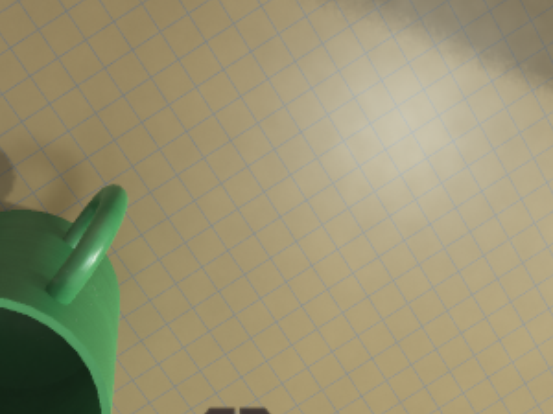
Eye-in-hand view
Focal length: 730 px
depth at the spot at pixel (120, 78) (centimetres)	31.0
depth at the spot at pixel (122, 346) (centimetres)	34.4
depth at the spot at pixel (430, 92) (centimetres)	33.7
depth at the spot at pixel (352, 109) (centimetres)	33.2
